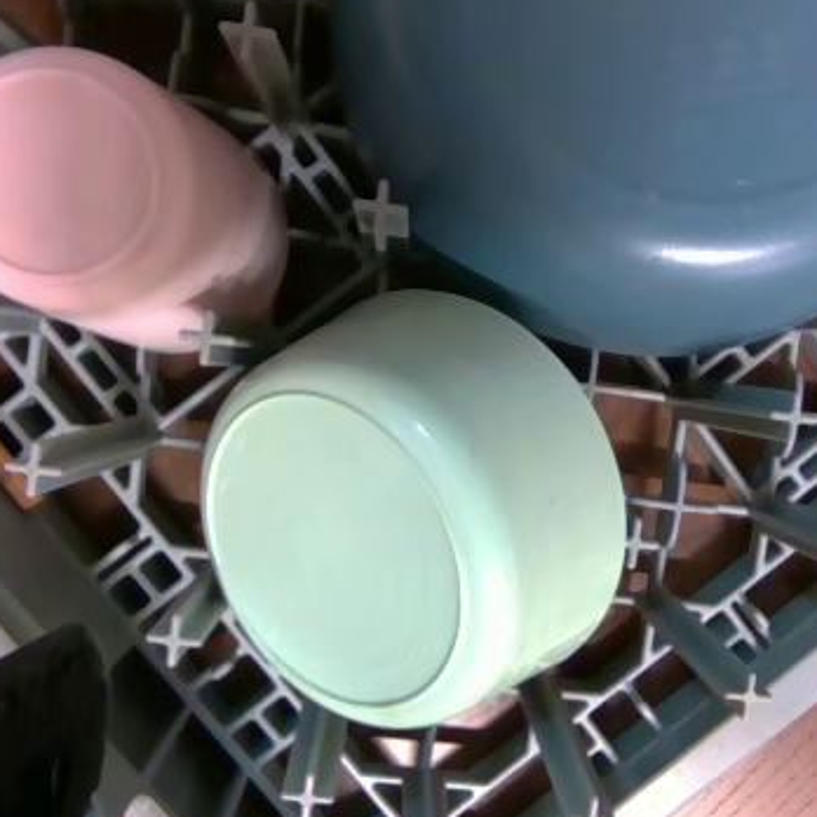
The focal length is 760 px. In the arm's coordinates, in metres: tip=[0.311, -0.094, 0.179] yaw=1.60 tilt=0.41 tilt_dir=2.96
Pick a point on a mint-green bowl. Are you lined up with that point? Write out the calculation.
Mint-green bowl: at (416, 529)
Going straight down, the gripper lands at: (439, 556)
Offset right in the picture ≈ -0.005 m
Offset up in the picture ≈ 0.006 m
Picture right, in the arm's axes = (cos(yaw), sin(yaw)) = (cos(1.60), sin(1.60)) = (-0.029, 1.000)
Picture up, in the arm's axes = (-sin(yaw), cos(yaw)) = (-1.000, -0.029)
Move = offset right * picture right + offset up * picture up = -0.005 * (-0.029, 1.000) + 0.006 * (-1.000, -0.029) = (-0.006, -0.005) m
New position = tip + move = (0.311, -0.094) + (-0.006, -0.005) = (0.305, -0.099) m
Length of the move = sqrt((-0.006)^2 + (-0.005)^2) = 0.008 m
Lined up (within 0.02 m)? 0.008 < 0.02, so yes
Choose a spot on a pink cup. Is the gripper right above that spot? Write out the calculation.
Pink cup: at (99, 188)
Going straight down, the gripper lands at: (439, 556)
Offset right in the picture ≈ -0.074 m
Offset up in the picture ≈ 0.080 m
Picture right, in the arm's axes = (cos(yaw), sin(yaw)) = (cos(1.60), sin(1.60)) = (-0.029, 1.000)
Picture up, in the arm's axes = (-sin(yaw), cos(yaw)) = (-1.000, -0.029)
Move = offset right * picture right + offset up * picture up = -0.074 * (-0.029, 1.000) + 0.080 * (-1.000, -0.029) = (-0.078, -0.076) m
New position = tip + move = (0.311, -0.094) + (-0.078, -0.076) = (0.233, -0.170) m
Length of the move = sqrt((-0.078)^2 + (-0.076)^2) = 0.109 m
Lined up (within 0.02 m)? 0.109 >= 0.02, so no
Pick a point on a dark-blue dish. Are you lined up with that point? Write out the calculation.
Dark-blue dish: at (684, 130)
Going straight down, the gripper lands at: (439, 556)
Offset right in the picture ≈ 0.060 m
Offset up in the picture ≈ 0.100 m
Picture right, in the arm's axes = (cos(yaw), sin(yaw)) = (cos(1.60), sin(1.60)) = (-0.029, 1.000)
Picture up, in the arm's axes = (-sin(yaw), cos(yaw)) = (-1.000, -0.029)
Move = offset right * picture right + offset up * picture up = 0.060 * (-0.029, 1.000) + 0.100 * (-1.000, -0.029) = (-0.102, 0.057) m
New position = tip + move = (0.311, -0.094) + (-0.102, 0.057) = (0.209, -0.037) m
Length of the move = sqrt((-0.102)^2 + 0.057^2) = 0.117 m
Lined up (within 0.02 m)? 0.117 >= 0.02, so no
